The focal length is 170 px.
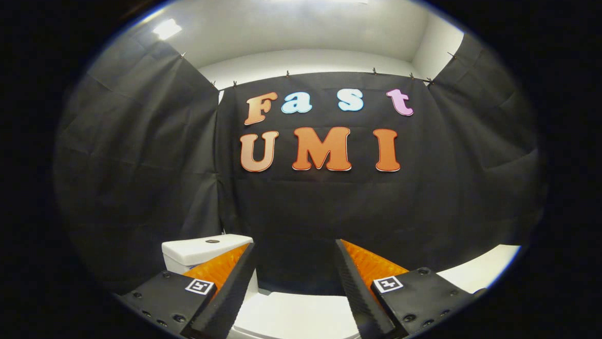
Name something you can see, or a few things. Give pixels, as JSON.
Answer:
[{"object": "white tank", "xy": [202, 251]}]

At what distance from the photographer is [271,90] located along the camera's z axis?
58.40 inches

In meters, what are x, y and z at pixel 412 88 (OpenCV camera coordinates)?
(1.080, -0.904, 1.112)

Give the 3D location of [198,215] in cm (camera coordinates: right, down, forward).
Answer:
(-84.2, 43.6, 112.0)

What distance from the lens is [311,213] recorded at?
114.0cm

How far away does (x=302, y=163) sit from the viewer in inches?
47.82

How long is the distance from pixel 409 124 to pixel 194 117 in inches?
74.22

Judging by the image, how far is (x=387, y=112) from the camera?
112.5 centimetres

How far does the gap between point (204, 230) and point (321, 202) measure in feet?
3.244

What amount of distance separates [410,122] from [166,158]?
1.932 m

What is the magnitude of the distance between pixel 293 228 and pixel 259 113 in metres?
1.195

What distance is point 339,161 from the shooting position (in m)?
1.139

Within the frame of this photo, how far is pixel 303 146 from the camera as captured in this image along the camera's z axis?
1236 mm

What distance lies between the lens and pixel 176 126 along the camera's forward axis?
104.0 cm

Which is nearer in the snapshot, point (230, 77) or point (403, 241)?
point (403, 241)

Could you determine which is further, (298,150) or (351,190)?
(298,150)

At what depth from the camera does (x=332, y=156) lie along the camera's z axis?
115.8 centimetres
